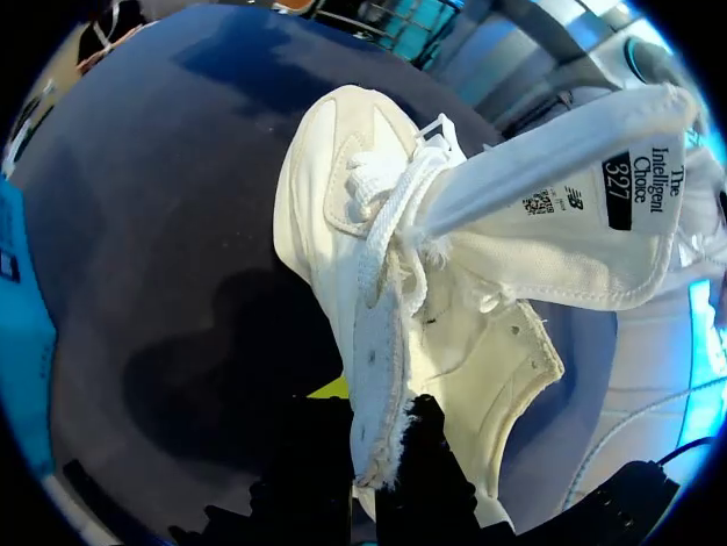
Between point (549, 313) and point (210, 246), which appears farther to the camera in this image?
point (549, 313)

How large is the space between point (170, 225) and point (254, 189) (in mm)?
87

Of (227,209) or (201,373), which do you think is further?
(227,209)

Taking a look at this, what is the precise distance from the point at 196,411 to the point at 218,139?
256 millimetres

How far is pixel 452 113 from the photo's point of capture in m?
0.315

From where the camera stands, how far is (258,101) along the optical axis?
0.712ft

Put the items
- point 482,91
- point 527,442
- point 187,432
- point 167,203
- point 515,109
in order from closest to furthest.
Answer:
point 187,432, point 167,203, point 527,442, point 482,91, point 515,109

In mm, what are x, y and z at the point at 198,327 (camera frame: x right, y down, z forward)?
(-132, 42, 160)

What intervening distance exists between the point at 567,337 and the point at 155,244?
1.844ft

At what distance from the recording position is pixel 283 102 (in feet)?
0.742

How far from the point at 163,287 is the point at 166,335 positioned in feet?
0.130

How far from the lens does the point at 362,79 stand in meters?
0.273

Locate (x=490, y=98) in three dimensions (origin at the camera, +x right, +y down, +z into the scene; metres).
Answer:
(0.360, -0.501, 0.498)

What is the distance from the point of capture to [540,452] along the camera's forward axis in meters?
0.242

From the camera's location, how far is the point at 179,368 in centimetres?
14.7

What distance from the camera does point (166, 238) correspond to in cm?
16.3

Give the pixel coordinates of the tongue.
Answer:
(554, 225)

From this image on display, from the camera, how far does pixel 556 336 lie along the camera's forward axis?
28.6cm
